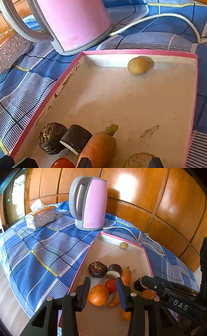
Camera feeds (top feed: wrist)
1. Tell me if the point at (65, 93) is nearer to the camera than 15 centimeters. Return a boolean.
false
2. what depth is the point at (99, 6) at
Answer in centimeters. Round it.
around 35 centimeters
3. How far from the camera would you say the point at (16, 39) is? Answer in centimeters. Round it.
around 50 centimeters
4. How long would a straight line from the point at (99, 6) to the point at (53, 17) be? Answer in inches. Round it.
around 4 inches
